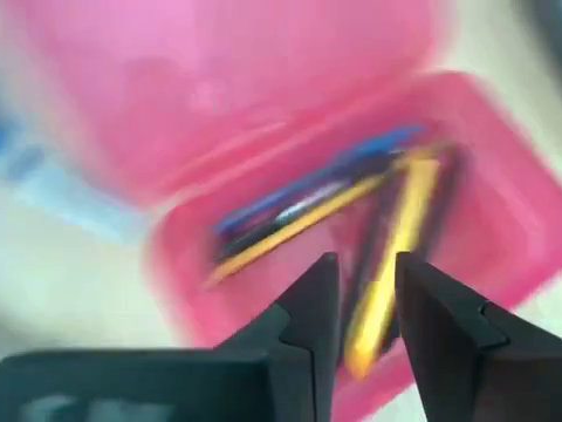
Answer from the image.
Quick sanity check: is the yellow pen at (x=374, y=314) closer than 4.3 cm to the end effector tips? No.
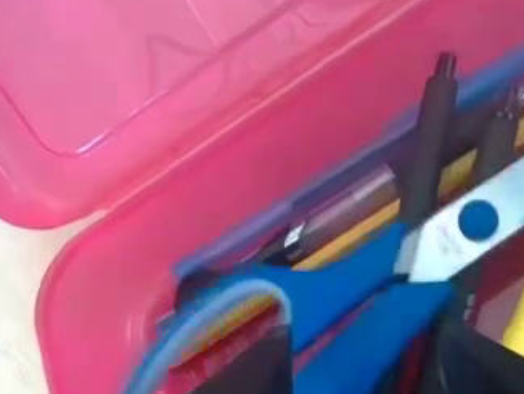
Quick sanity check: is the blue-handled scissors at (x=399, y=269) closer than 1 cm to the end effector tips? No.
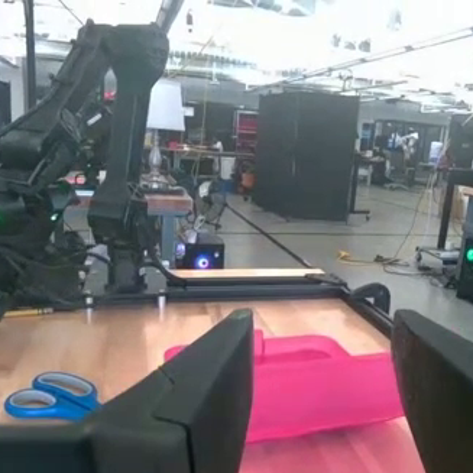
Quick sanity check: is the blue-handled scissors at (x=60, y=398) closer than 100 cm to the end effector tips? Yes.
